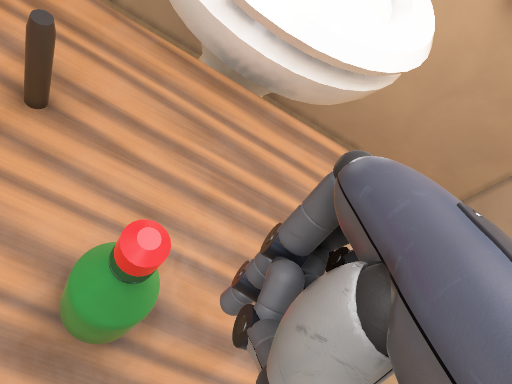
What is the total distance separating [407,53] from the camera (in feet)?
2.198

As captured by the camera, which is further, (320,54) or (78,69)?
(320,54)

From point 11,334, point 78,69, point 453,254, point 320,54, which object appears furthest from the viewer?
point 320,54

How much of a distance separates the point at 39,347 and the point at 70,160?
202mm

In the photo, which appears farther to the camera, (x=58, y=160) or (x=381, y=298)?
(x=58, y=160)

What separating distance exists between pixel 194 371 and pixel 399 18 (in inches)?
27.86

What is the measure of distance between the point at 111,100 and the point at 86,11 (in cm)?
15.6

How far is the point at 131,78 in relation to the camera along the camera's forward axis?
1.809 ft

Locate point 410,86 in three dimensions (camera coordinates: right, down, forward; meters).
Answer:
(0.648, -0.442, 1.664)

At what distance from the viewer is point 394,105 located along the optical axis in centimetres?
175.6

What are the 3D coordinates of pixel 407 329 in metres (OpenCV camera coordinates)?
(0.031, 0.028, 0.081)

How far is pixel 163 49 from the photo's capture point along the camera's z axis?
1.988 ft

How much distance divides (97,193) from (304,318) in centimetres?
40.2

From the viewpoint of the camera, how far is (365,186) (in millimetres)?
117

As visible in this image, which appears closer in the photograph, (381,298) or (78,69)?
(381,298)

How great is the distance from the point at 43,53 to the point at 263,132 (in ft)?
1.065

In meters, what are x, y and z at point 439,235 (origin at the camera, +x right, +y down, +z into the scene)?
(0.042, 0.010, 0.091)

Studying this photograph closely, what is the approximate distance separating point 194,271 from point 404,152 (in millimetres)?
1718

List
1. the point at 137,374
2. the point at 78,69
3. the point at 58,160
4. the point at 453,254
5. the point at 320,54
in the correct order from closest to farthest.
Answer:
the point at 453,254
the point at 137,374
the point at 58,160
the point at 78,69
the point at 320,54

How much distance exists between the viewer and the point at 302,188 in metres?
0.611

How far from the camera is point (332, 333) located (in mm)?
95

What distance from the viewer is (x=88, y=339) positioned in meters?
0.361

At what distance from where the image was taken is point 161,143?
0.526 metres
